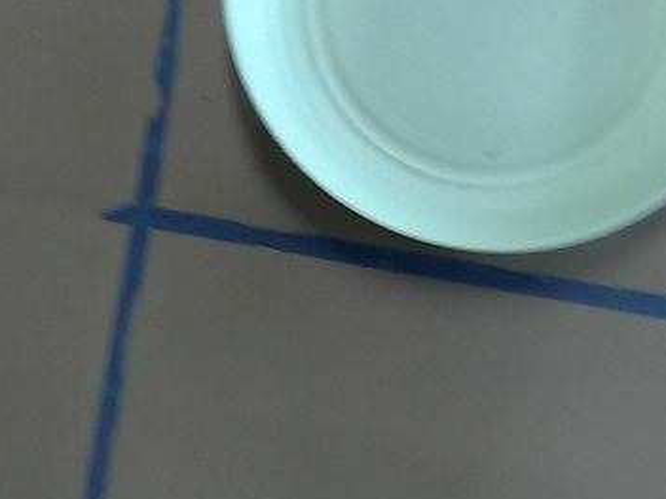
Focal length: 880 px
**In three-dimensional space, how far apart are the point at x=492, y=293 and the point at x=257, y=391?
A) 0.253 m
B) 0.116 m**
B)

**The point at x=257, y=391 is how far from the camera?
A) 0.235 m
B) 0.138 m
C) 0.399 m
D) 0.081 m**
C)

**Give me the range from the camera to the point at x=148, y=228.
A) 0.221 m
B) 0.118 m
C) 0.413 m
D) 0.772 m**
C)

**Could you tell me how far apart the point at x=148, y=228 and the point at x=488, y=154 really are?
A) 0.113 m
B) 0.159 m**
B)

**How far away does the point at x=492, y=293 sit from the point where this was shot?
A) 0.270 m
B) 0.549 m
C) 0.385 m**
C)

**Please tell me the depth of the point at x=67, y=272 as seen from the camera.
A) 0.637 m
B) 0.969 m
C) 0.418 m
D) 0.275 m**
C)

